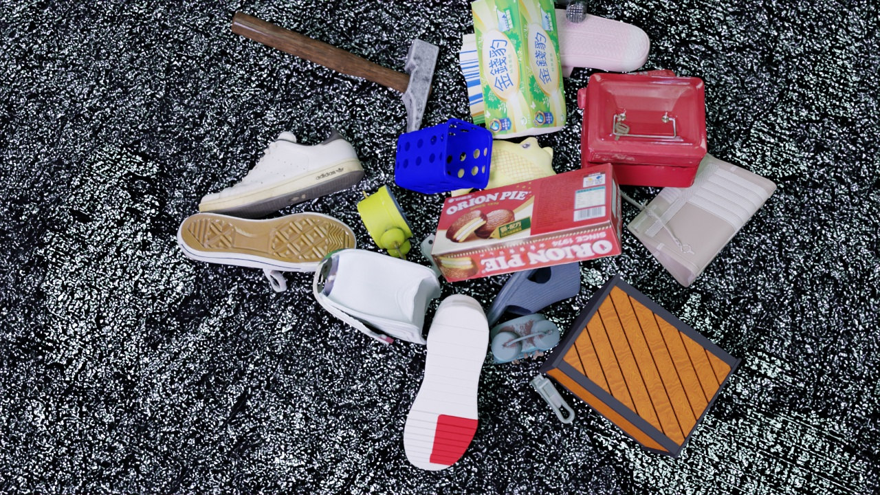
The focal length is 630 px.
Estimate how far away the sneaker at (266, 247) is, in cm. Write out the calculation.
Opposite edges: (178, 246), (355, 246)
Physical span across the view ≈ 25.1 cm
Span in the image = 355 − 178 = 177 px
Distance from the camera = focal length × physical span ÷ span in the image = 630 × 25.1 ÷ 177 = 89.3 cm
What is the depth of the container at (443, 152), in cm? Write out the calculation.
Opposite edges: (395, 156), (491, 156)
Physical span across the view ≈ 13.5 cm
Span in the image = 491 − 395 = 96 px
Distance from the camera = focal length × physical span ÷ span in the image = 630 × 13.5 ÷ 96 = 88.6 cm
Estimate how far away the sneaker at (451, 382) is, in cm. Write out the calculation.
Opposite edges: (472, 297), (429, 470)
Physical span across the view ≈ 23.8 cm
Span in the image = √((472 − 429)² + (470 − 297)²) = 178 px
Distance from the camera = focal length × physical span ÷ span in the image = 630 × 23.8 ÷ 178 = 84.2 cm
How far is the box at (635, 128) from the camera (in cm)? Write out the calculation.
Opposite edges: (581, 130), (706, 130)
Physical span across the view ≈ 17.4 cm
Span in the image = 706 − 581 = 125 px
Distance from the camera = focal length × physical span ÷ span in the image = 630 × 17.4 ÷ 125 = 87.7 cm
